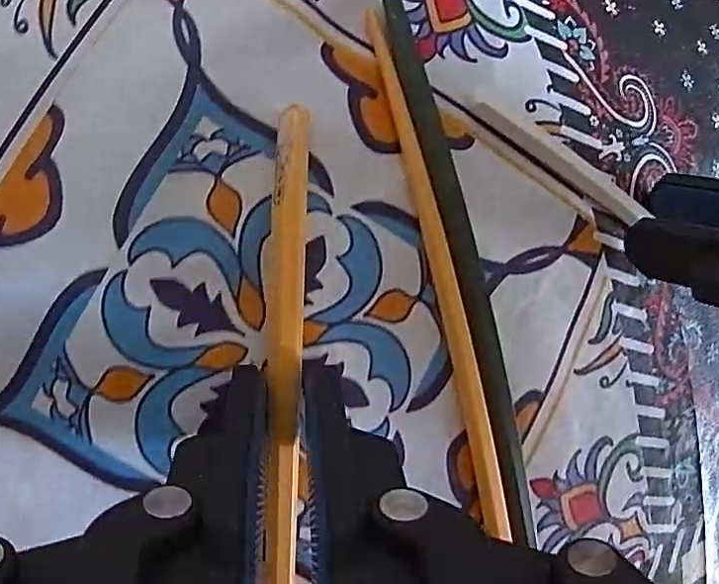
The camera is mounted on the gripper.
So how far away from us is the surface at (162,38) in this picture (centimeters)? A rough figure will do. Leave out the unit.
12
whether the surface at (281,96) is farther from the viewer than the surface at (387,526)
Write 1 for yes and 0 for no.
1
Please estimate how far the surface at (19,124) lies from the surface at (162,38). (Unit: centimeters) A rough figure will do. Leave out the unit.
4
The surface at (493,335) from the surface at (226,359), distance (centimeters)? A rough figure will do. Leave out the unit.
6
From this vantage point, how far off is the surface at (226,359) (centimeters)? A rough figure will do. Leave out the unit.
13
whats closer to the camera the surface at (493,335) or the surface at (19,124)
surface at (19,124)
